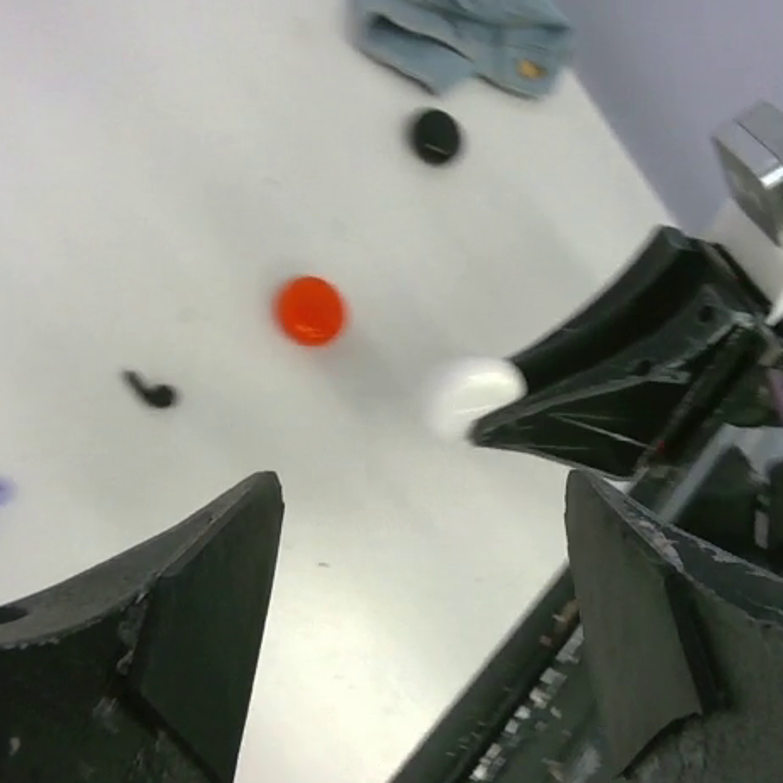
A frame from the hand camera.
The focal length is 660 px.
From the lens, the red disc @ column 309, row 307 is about 44.3 centimetres away.
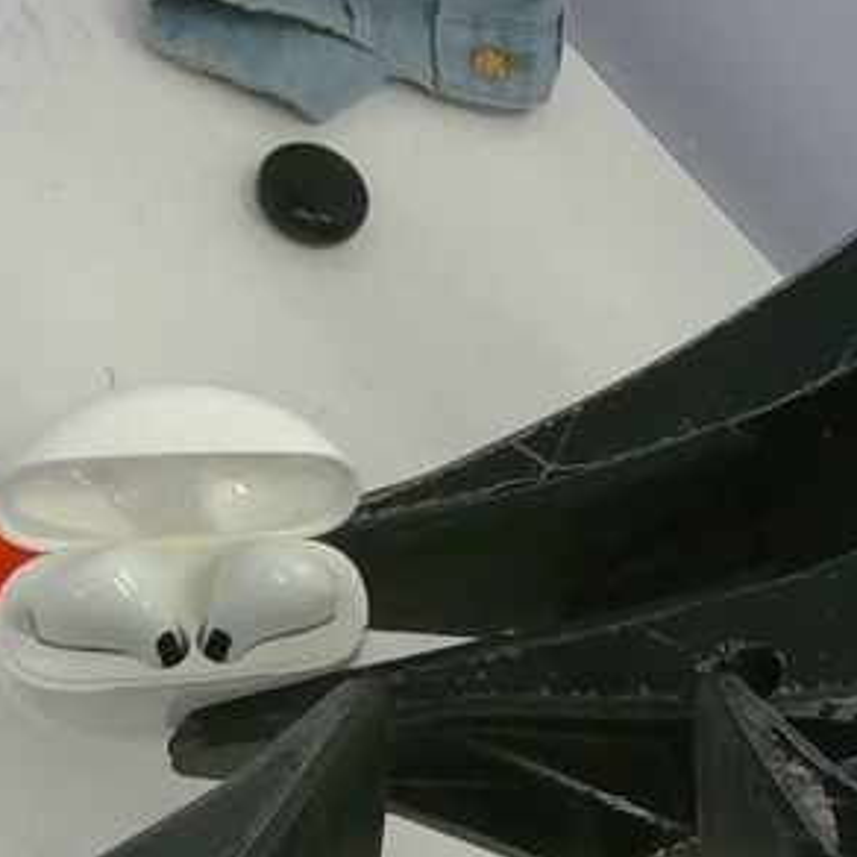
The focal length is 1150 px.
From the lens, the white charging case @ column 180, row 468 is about 14.5 centimetres away.
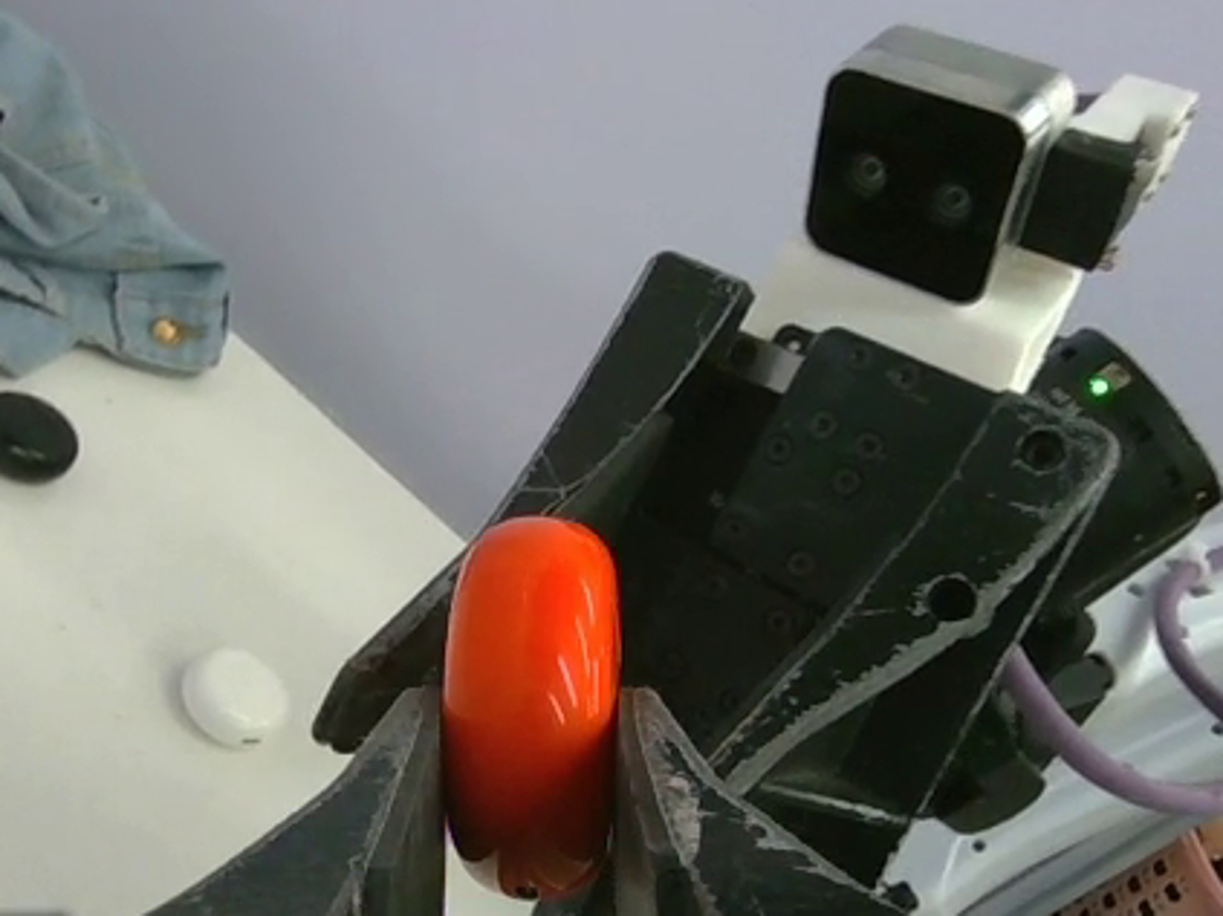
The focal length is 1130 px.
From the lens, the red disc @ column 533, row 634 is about 12.7 centimetres away.
